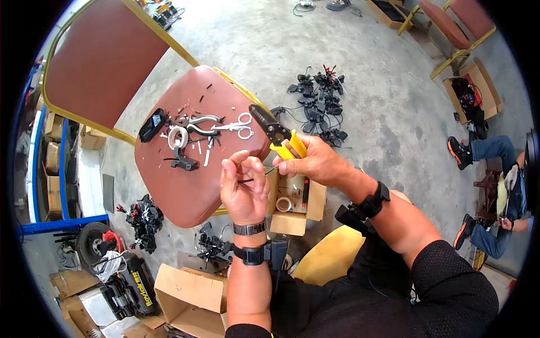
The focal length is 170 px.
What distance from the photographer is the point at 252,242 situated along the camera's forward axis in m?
0.288

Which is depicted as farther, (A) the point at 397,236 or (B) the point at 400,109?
(B) the point at 400,109

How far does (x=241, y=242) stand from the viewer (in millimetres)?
291

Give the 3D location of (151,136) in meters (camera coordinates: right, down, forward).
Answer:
(-0.362, -0.105, 0.406)

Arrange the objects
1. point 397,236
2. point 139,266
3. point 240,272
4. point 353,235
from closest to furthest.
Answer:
point 397,236, point 240,272, point 353,235, point 139,266

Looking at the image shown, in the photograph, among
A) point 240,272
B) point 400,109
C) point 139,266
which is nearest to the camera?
point 240,272

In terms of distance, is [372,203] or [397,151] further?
[397,151]

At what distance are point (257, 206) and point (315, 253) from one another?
367mm

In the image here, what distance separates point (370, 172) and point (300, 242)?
19.05 inches

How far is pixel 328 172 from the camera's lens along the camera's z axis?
0.879 ft

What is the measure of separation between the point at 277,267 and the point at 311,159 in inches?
8.44

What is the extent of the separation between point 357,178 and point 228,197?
21.3cm

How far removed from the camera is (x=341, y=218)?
0.989 ft

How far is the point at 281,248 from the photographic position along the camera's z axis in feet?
0.966

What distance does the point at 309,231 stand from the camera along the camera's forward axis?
0.774 meters

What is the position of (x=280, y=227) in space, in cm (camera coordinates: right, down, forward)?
(2.3, 22.0, 66.7)

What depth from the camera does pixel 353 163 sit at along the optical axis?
765 mm

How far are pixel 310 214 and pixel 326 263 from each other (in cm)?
23.5

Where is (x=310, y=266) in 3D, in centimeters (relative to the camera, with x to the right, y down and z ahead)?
(11.9, 31.3, 50.5)

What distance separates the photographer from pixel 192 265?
34.39 inches

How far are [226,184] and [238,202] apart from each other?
0.033 m

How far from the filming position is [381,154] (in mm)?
748

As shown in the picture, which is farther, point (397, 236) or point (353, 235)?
point (353, 235)
